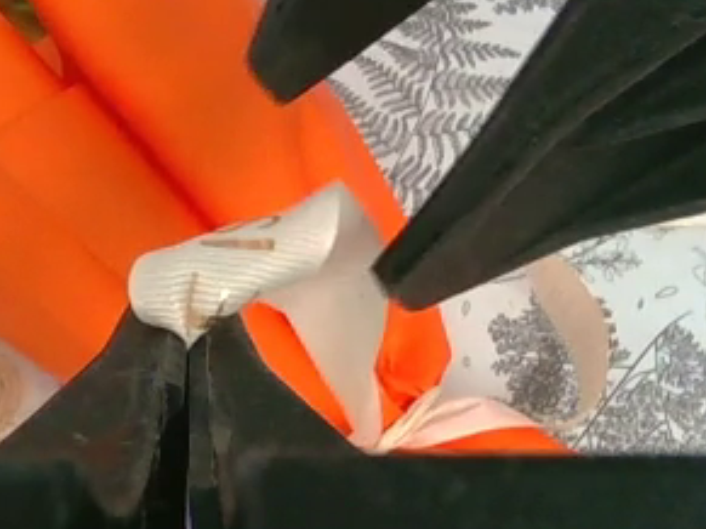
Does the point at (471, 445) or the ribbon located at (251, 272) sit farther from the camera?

the point at (471, 445)

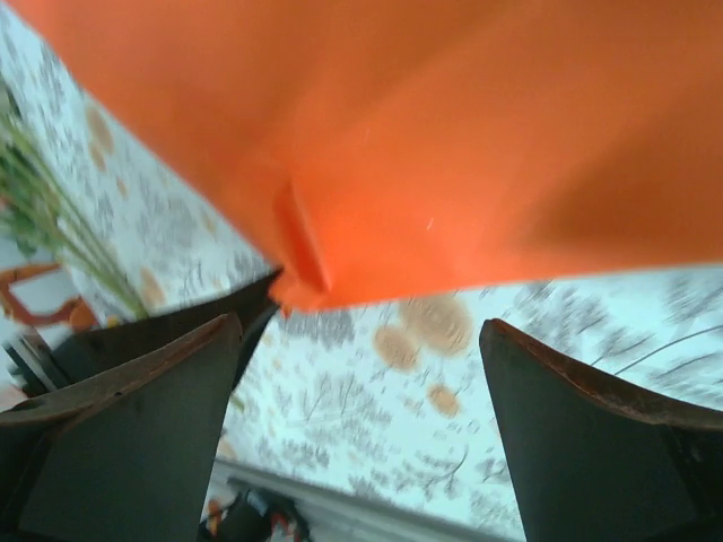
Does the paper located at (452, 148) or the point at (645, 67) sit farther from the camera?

the paper located at (452, 148)

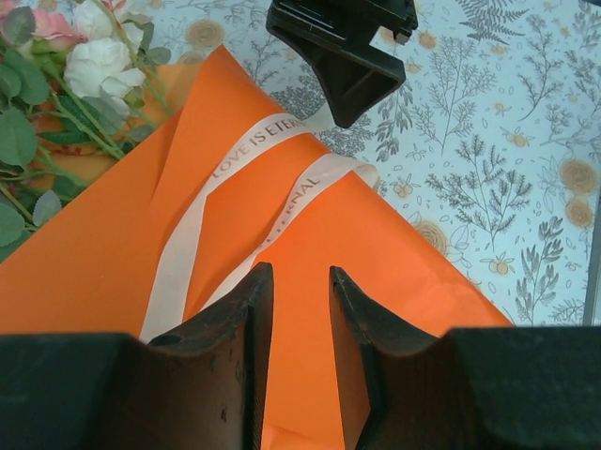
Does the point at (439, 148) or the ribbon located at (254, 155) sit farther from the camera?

the point at (439, 148)

